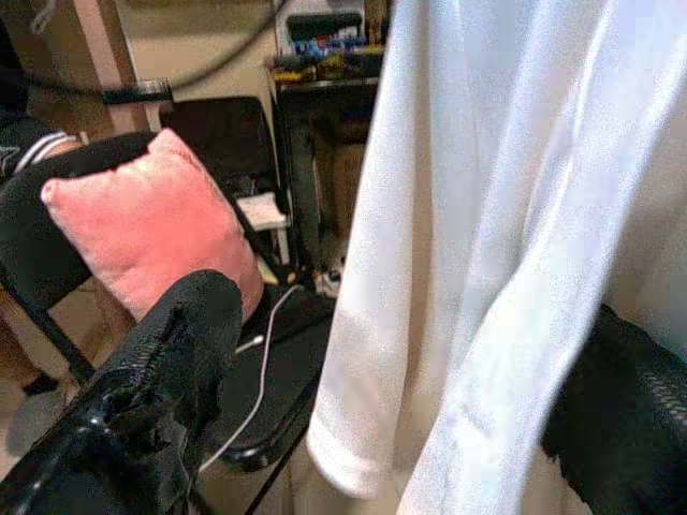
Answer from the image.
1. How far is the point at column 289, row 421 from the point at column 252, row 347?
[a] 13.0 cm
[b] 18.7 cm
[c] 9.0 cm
[b] 18.7 cm
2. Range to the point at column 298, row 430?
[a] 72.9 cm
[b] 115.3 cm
[a] 72.9 cm
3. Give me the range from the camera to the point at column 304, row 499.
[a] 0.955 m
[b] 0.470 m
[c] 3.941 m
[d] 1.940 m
[a] 0.955 m
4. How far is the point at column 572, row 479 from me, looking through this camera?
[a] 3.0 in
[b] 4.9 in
[a] 3.0 in
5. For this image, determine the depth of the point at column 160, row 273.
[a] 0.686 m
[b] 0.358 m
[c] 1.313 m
[a] 0.686 m
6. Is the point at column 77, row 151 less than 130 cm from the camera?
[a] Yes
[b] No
[a] Yes
